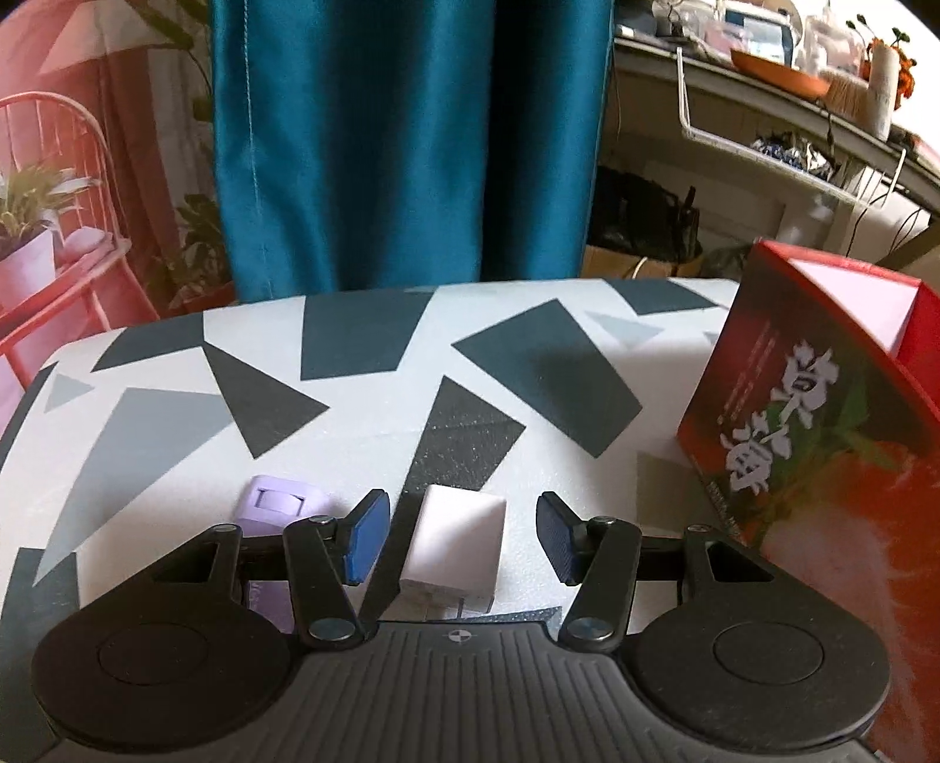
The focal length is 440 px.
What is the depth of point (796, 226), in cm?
84.7
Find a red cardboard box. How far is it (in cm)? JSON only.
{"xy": [811, 427], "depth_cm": 13.6}
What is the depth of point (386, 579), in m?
0.18
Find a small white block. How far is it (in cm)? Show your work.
Location: (452, 565)
Edge pixels: (411, 539), (499, 557)
Size in the image = √((499 − 411)² + (557 − 539)²) = 90 px
Real size ≈ 3.5 cm
Distance = focal length × real size ÷ size in the image = 440 × 3.5 ÷ 90 = 17.1 cm
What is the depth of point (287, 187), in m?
0.29
